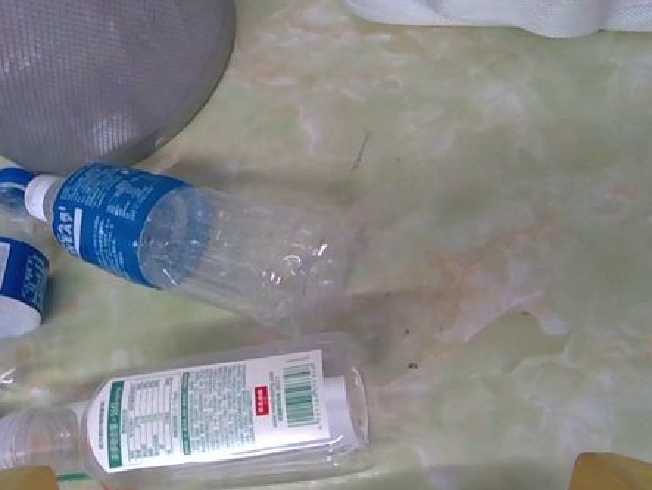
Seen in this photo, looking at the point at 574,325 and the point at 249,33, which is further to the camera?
the point at 249,33

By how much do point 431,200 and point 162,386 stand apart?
176mm

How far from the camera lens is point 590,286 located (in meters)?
0.29

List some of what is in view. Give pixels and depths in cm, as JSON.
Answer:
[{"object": "white-label bottle", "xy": [218, 418], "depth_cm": 24.5}, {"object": "blue-label bottle", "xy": [196, 242], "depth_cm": 29.1}]

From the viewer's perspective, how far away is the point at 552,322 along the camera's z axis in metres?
0.29

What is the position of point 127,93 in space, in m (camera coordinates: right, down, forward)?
(-0.121, -0.092, 0.345)

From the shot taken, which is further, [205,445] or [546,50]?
[546,50]

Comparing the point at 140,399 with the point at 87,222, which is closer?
the point at 140,399

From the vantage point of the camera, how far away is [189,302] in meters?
0.35

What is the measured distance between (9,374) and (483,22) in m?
0.34

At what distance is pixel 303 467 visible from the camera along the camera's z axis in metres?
0.24

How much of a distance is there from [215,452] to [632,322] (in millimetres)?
203

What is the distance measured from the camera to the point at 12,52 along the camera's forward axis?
0.28 meters

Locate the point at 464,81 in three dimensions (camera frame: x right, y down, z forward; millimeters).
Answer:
(83, -98, 352)

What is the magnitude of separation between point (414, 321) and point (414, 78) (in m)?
0.15

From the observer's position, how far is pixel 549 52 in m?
0.34

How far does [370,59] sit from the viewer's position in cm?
37.7

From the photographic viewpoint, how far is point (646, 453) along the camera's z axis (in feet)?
0.83
